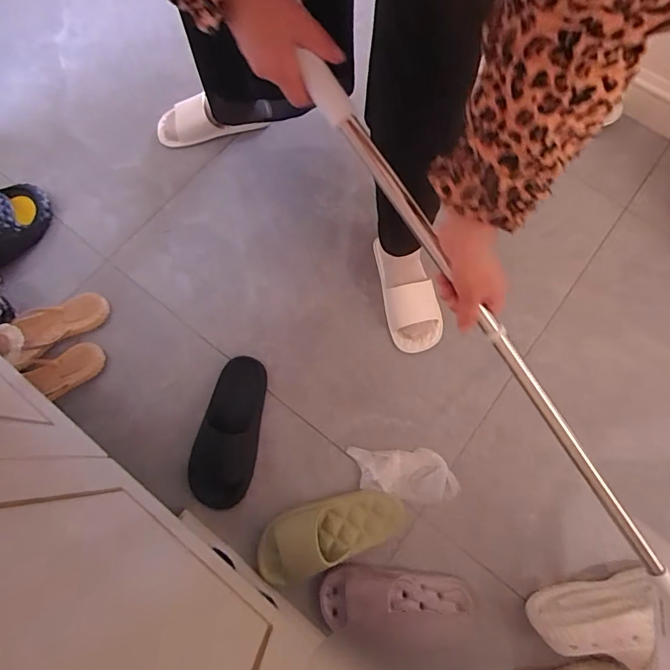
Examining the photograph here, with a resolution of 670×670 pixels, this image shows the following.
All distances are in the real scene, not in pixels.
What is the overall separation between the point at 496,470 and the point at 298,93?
685mm

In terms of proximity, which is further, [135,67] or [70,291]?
[135,67]

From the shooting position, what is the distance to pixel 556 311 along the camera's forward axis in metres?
0.88

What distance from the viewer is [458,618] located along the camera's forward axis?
2.285ft

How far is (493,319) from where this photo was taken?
447mm

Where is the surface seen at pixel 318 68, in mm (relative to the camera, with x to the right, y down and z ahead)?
(-15, -245, 388)

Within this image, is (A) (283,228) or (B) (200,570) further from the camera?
(A) (283,228)

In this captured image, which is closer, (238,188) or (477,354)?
(477,354)

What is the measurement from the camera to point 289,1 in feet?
1.17

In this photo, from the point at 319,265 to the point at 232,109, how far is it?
374 mm

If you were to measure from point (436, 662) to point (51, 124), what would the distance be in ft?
4.52

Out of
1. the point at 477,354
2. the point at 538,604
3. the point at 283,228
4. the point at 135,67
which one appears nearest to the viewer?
the point at 538,604

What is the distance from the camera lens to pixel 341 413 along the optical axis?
805 millimetres

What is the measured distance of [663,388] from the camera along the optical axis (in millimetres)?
820

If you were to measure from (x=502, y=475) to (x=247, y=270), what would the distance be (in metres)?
0.64

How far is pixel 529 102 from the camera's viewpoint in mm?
308

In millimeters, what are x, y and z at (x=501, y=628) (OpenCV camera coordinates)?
(272, 480, 693)

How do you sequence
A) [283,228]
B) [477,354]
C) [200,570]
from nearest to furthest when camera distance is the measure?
[200,570] < [477,354] < [283,228]

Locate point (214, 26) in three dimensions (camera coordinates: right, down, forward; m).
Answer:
(-0.102, -0.262, 0.359)

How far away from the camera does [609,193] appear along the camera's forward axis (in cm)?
95.4

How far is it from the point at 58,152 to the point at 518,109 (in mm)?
1080

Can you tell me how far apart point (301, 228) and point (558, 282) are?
22.14 inches

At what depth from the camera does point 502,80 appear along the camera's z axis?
1.047 feet
